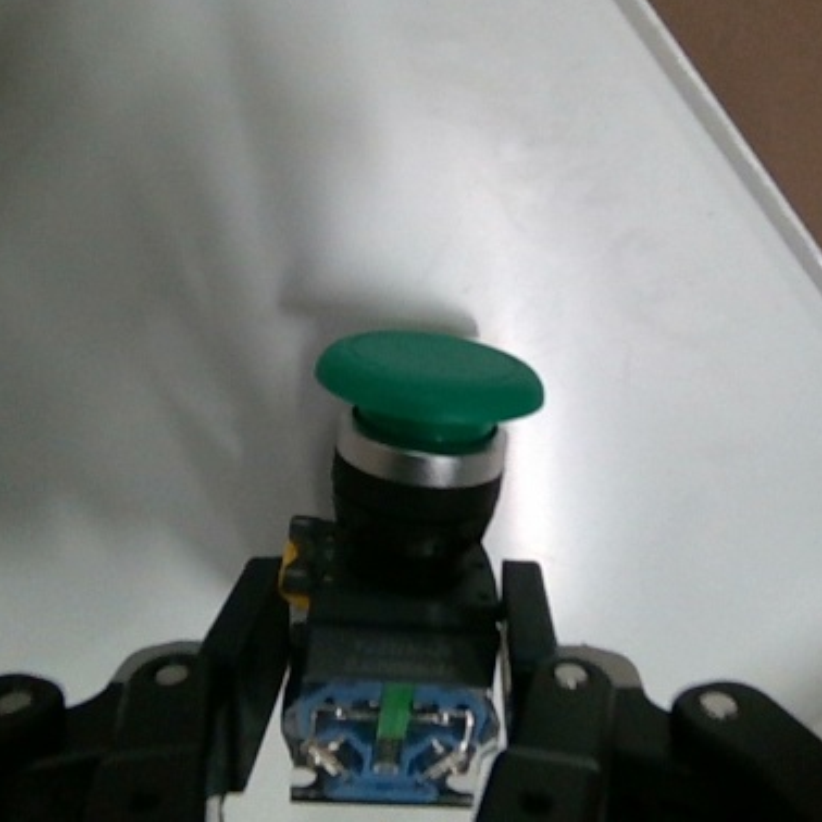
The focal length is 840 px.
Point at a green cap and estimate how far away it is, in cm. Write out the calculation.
Position in the image: (431, 392)
Edge pixels: (321, 382), (542, 402)
Size in the image = √((542 − 321)² + (402 − 382)²) = 222 px
Physical size ≈ 3.8 cm
Depth = focal length × physical size ÷ size in the image = 840 × 3.8 ÷ 222 = 14.4 cm
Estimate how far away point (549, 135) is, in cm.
16.9
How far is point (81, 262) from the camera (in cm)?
15.8
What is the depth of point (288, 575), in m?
0.141
